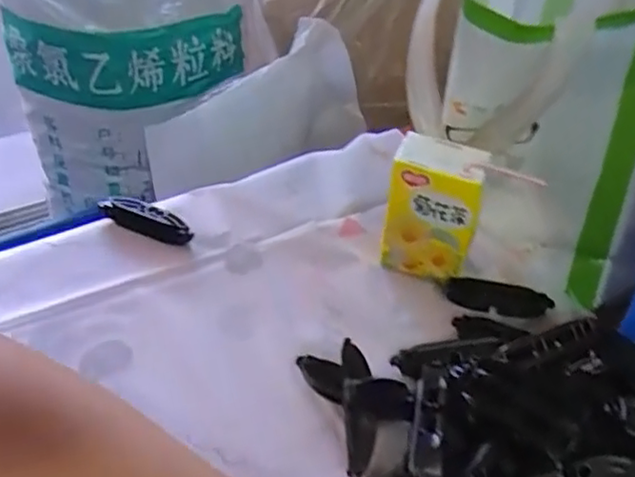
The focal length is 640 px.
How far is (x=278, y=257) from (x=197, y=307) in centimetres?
7.4

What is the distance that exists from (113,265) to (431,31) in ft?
0.95

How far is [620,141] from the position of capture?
1.418ft

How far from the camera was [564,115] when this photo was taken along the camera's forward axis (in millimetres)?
460

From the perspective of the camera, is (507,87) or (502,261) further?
(502,261)

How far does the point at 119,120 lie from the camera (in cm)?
93.4

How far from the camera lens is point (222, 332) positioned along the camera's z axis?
467mm

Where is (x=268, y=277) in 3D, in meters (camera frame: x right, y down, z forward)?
(-0.036, 0.029, 0.500)

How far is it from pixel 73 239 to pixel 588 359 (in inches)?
15.11

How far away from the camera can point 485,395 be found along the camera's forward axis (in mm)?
379

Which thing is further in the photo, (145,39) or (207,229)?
(145,39)

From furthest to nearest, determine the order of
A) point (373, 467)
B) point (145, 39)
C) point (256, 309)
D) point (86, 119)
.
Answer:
point (86, 119) → point (145, 39) → point (256, 309) → point (373, 467)

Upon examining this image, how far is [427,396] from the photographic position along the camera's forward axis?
37.6 cm

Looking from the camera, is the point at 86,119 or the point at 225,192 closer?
the point at 225,192

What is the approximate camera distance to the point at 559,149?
1.586 feet

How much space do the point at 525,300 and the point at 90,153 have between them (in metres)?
0.71

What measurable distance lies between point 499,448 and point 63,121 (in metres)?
0.84

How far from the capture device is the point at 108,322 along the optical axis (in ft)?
1.53

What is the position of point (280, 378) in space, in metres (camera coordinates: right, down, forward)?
(-0.023, 0.092, 0.437)

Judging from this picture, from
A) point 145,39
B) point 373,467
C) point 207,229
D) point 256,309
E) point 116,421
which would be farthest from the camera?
point 145,39

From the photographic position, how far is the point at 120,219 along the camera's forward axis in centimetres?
53.4

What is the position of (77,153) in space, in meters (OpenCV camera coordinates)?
(-0.345, -0.125, 0.974)

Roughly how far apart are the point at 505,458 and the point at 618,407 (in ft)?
0.23
